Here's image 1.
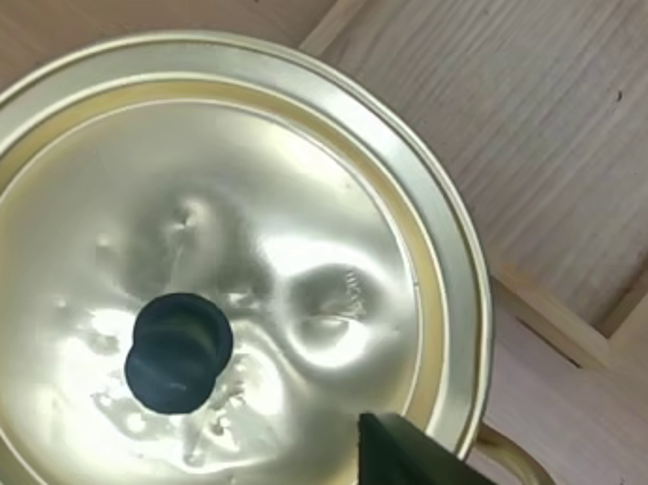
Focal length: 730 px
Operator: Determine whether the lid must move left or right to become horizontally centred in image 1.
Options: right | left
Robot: right
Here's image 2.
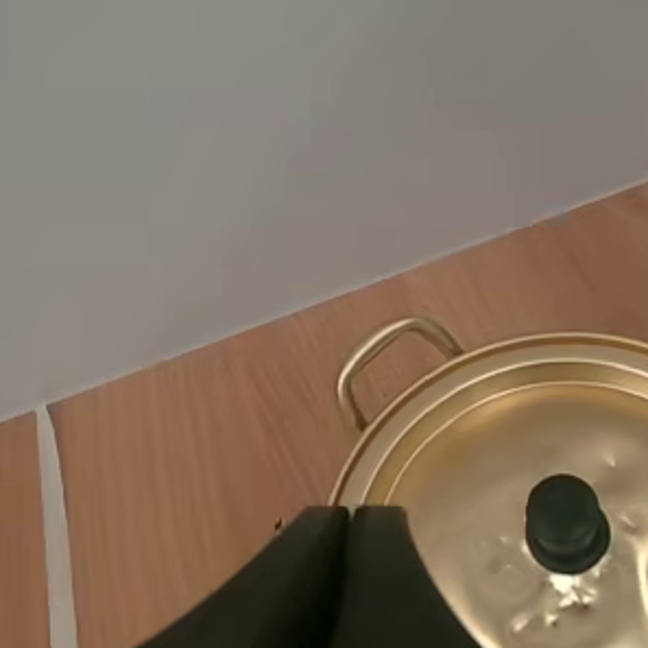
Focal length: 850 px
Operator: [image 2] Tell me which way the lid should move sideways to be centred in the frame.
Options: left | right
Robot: left
